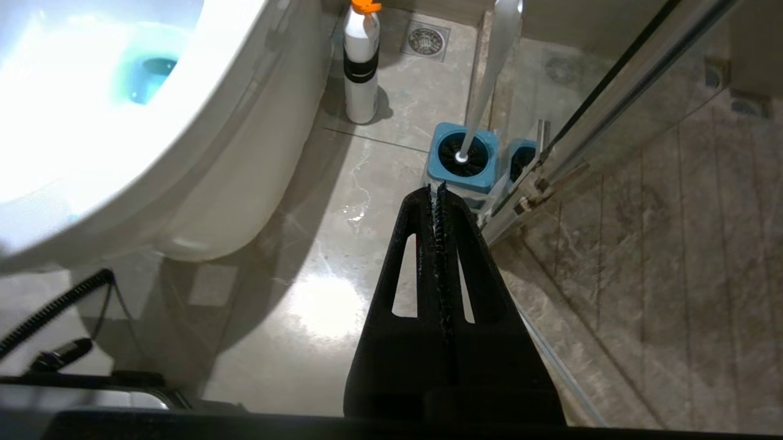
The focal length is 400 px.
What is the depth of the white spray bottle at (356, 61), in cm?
65.6
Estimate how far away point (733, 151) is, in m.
0.844
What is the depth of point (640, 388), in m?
0.660
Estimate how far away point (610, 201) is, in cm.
77.9
